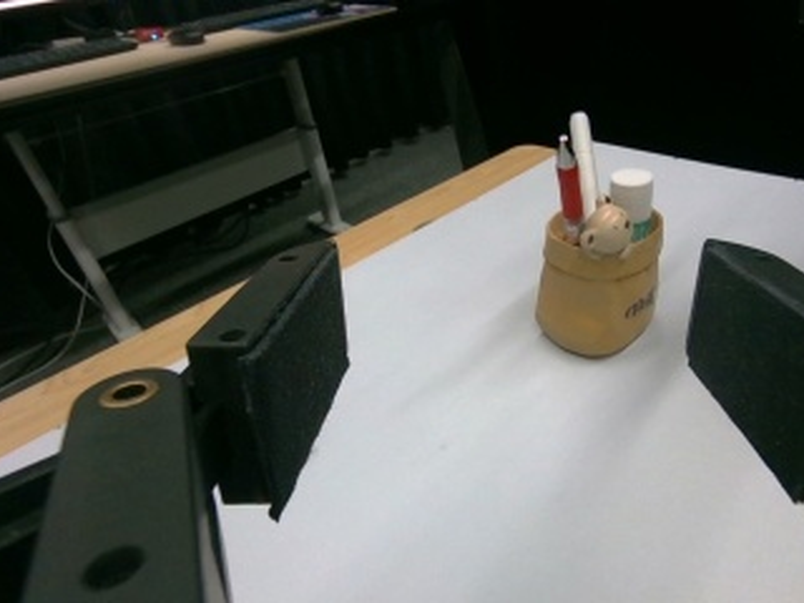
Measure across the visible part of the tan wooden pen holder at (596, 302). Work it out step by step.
True size: about 7.3 cm
Edges: (542, 275), (657, 287)
Size in the image = sqrt((657 - 542)^2 + (287 - 275)^2) = 116 px
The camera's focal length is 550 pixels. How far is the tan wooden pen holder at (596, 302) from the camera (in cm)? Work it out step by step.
Distance from the camera = focal length * true size / size in the image = 550 * 7.3 / 116 = 34.6 cm
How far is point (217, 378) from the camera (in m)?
0.076
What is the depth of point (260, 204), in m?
2.289
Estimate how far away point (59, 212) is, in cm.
139.4
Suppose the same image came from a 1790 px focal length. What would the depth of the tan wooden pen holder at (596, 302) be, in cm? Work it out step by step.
Distance from the camera = focal length * true size / size in the image = 1790 * 7.3 / 116 = 112.6 cm
